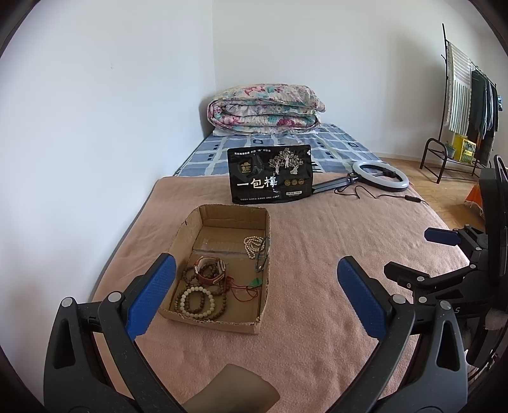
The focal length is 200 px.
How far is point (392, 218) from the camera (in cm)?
45.9
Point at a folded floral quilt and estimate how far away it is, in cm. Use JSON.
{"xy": [265, 108], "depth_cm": 112.1}
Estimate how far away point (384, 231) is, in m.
0.42
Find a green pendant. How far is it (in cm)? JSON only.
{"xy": [256, 282], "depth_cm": 33.0}
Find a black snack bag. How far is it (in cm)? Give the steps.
Pixel: (270, 179)
Opposite edges: (229, 176), (313, 172)
Apparent span = sqrt((313 - 229)**2 + (176 - 172)**2) = 84 px
Real span ~ 23.6 cm
Depth = focal length * real span / apparent span = 200 * 23.6 / 84 = 56.2 cm
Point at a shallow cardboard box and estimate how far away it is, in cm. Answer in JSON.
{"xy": [256, 322], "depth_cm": 21.6}
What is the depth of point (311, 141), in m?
1.07
